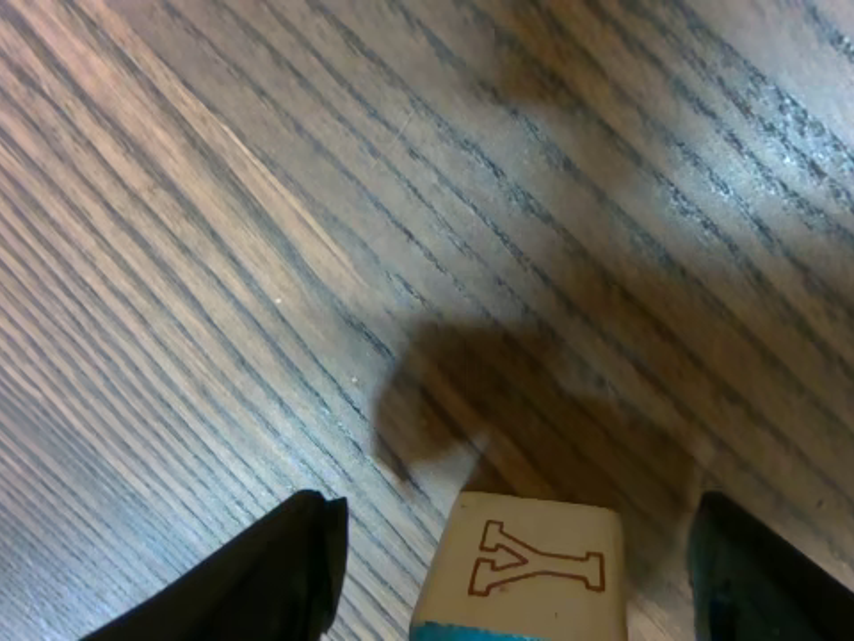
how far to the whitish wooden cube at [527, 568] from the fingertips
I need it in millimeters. That's about 12 millimeters.
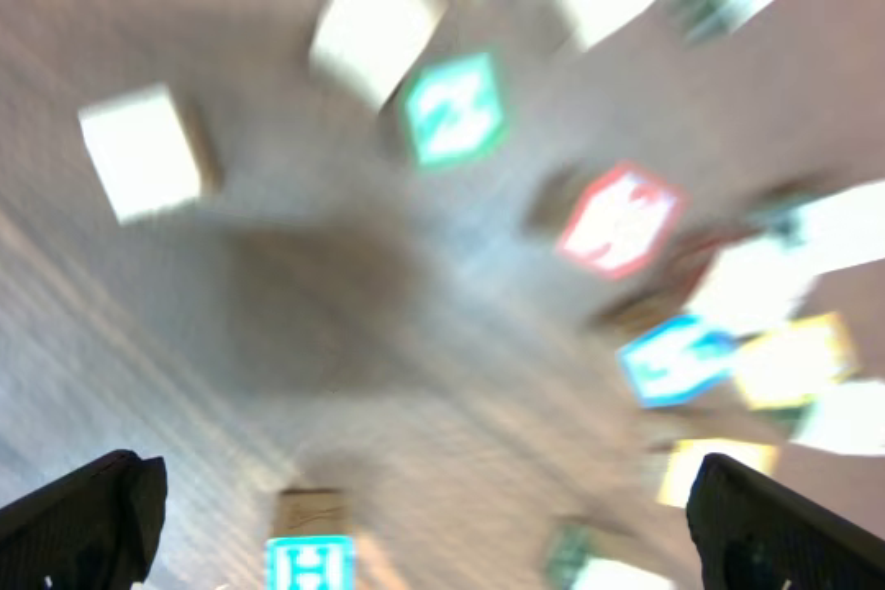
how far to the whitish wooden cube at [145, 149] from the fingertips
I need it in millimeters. That's about 139 millimeters.
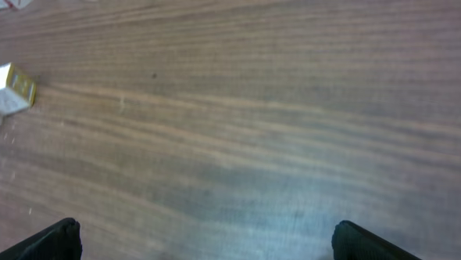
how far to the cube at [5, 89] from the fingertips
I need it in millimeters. That's about 232 millimeters.
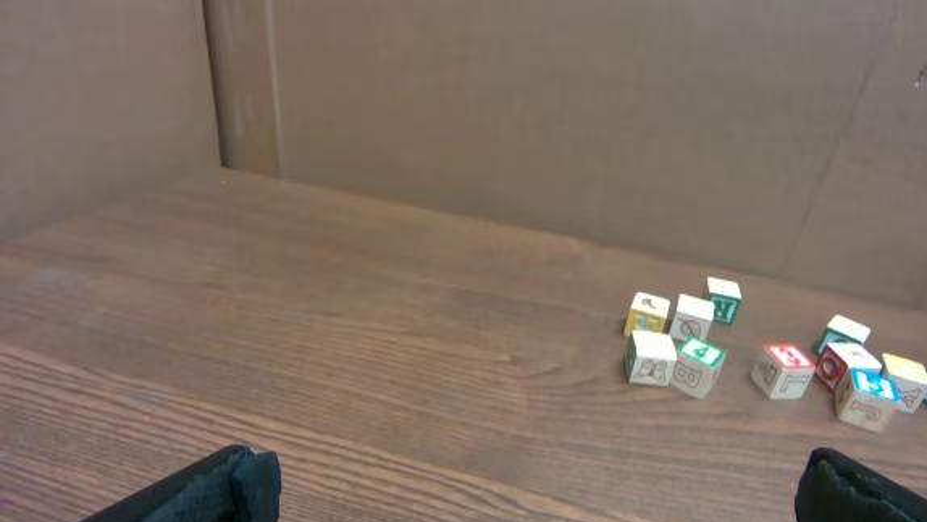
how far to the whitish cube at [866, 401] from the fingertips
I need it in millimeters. That's about 382 millimeters.
